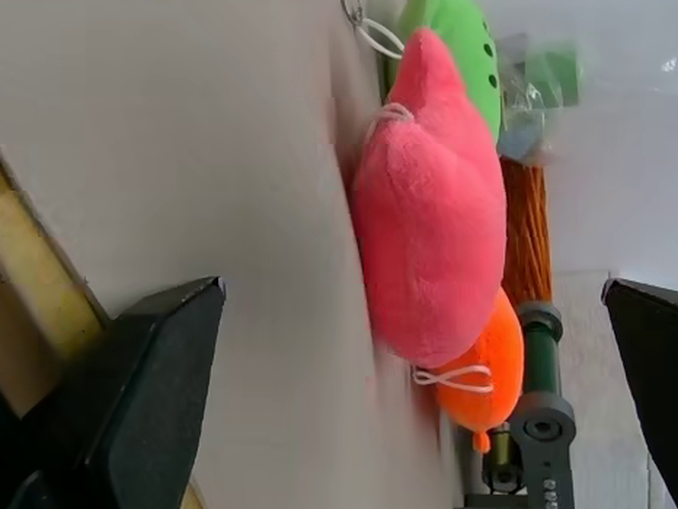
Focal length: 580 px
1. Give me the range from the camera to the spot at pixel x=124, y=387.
6.6 centimetres.
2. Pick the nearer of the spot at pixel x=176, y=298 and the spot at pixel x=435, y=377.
The spot at pixel x=176, y=298.
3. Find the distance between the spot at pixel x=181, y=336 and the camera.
8.1 centimetres.
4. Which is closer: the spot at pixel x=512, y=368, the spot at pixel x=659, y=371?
The spot at pixel x=659, y=371.
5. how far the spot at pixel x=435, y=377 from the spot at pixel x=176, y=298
19.1 centimetres.
